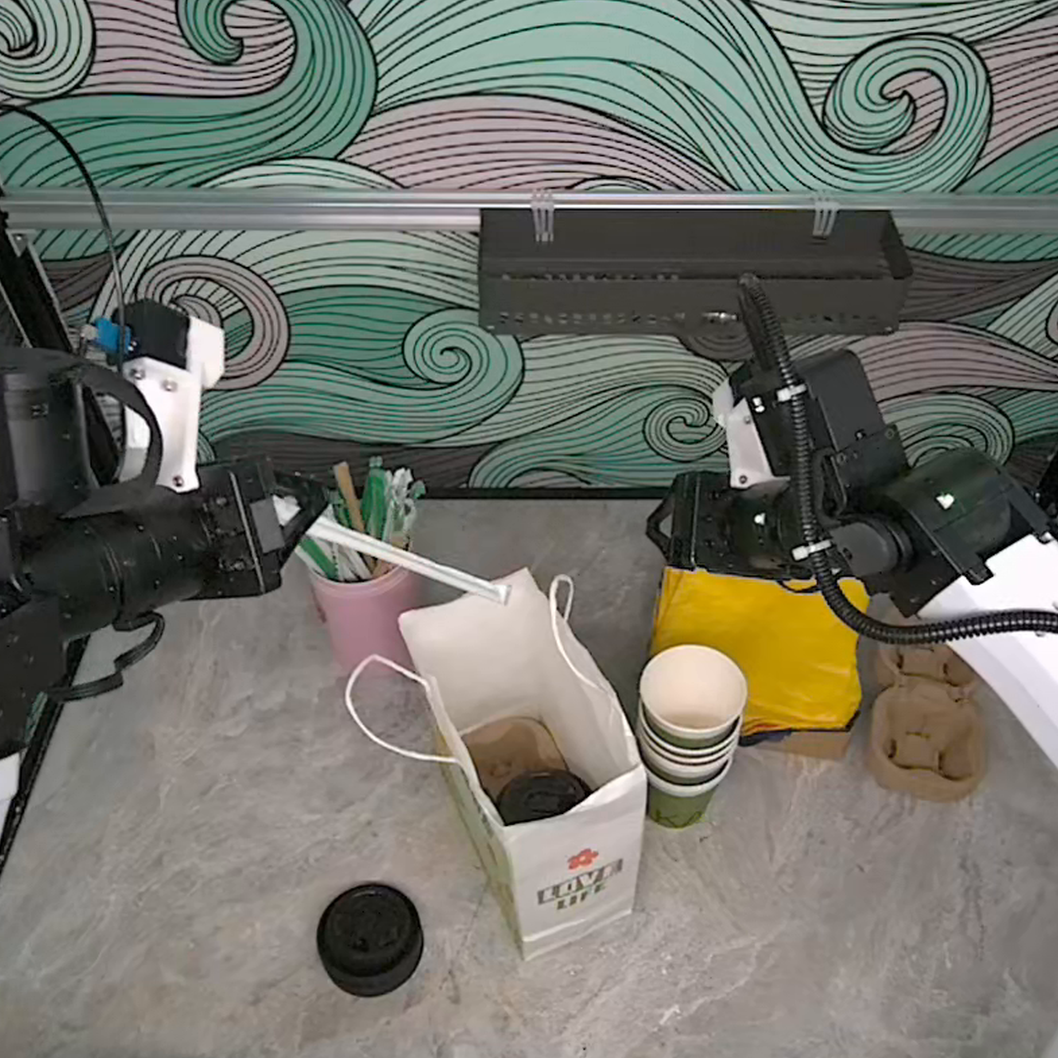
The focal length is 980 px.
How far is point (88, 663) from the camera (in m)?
1.07
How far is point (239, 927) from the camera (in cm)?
88.9
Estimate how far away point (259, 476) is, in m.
0.47
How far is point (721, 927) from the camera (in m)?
0.89
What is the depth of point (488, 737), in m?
0.96
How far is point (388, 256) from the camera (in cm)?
102.1
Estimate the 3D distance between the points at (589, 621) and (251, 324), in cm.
50.7
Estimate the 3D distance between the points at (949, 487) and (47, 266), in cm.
95.1
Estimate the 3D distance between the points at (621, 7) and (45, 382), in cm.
66.4
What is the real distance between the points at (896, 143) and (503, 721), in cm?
67.3
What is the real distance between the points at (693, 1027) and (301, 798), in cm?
42.4
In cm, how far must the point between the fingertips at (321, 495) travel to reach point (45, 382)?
20.1
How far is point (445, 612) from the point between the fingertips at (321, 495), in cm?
25.0
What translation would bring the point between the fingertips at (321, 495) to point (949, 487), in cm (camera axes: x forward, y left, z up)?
-7.0, -33.6, -0.2
